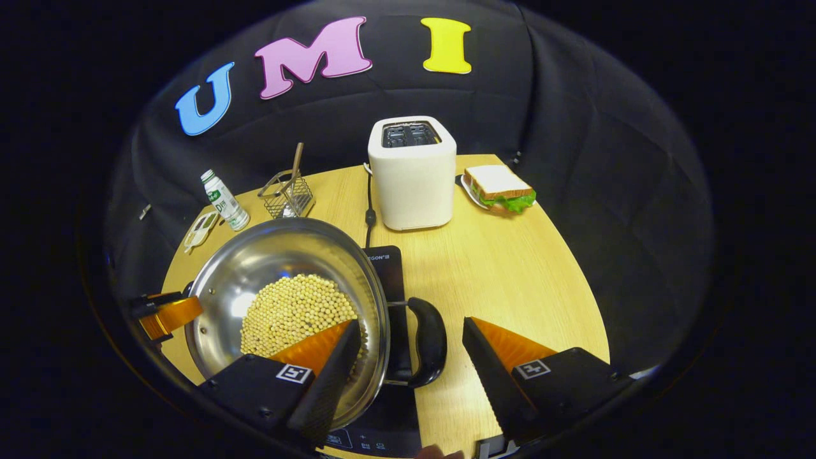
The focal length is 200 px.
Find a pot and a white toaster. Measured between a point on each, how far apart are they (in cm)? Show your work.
Pot: pixel (287, 247), depth ≈ 23.2 cm
White toaster: pixel (415, 161), depth ≈ 24.6 cm
Difference across the image ≈ 20.8 cm
Depth difference = 24.6 - 23.2 = 1.4 cm
Total distance = √(difference across the image² + depth difference²) = √(20.8² + 1.4²) = 20.8 cm
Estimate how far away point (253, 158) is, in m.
0.549
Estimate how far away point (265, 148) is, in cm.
53.8
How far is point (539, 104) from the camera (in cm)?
51.5
